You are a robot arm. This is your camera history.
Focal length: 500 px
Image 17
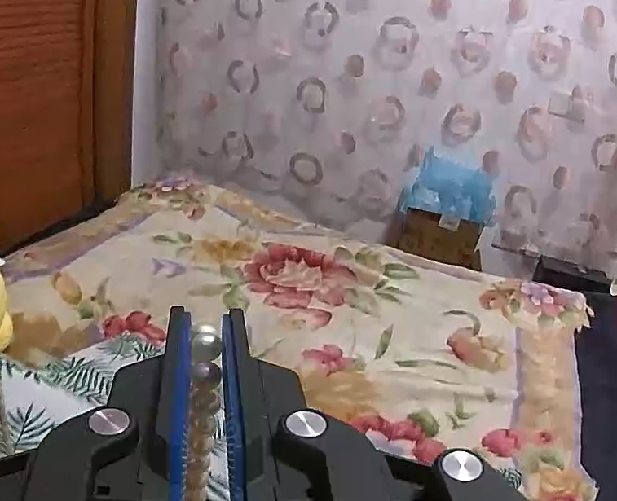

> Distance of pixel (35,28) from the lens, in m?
0.97 m.
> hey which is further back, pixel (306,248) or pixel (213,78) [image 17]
Pixel (213,78).
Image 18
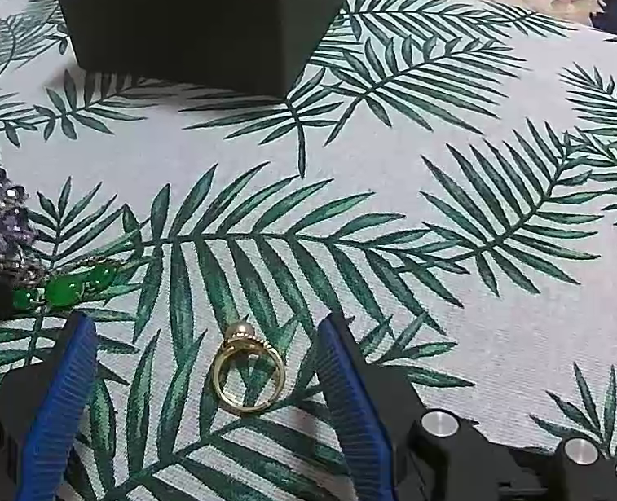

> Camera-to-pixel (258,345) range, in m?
0.15 m.
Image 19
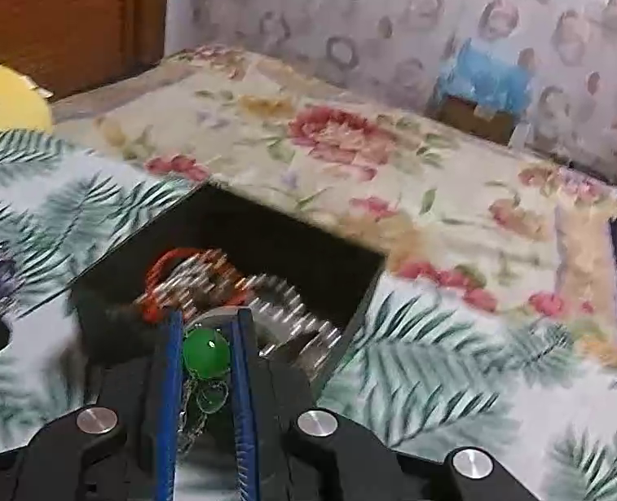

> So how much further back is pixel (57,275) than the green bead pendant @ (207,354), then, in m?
0.20 m.
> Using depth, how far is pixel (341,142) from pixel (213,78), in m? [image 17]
0.64 m.
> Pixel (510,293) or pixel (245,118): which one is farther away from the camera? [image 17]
Pixel (245,118).
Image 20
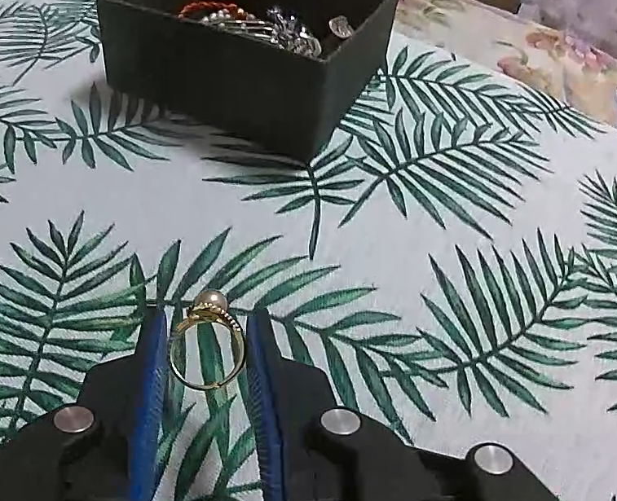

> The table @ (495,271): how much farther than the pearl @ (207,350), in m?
0.04 m.
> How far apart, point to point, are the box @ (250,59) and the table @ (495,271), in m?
0.14 m.
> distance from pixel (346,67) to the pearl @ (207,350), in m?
0.14 m.
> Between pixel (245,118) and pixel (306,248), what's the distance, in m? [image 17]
1.02 m.
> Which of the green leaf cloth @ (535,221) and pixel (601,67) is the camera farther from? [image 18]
Pixel (601,67).
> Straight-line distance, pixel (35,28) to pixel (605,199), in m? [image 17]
2.06 m.
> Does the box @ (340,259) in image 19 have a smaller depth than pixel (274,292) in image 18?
Nope.
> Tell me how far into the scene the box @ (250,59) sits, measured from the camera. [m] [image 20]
0.21 m.
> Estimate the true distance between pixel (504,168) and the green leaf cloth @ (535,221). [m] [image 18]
0.03 m.
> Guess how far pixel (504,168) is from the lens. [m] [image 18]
0.20 m.
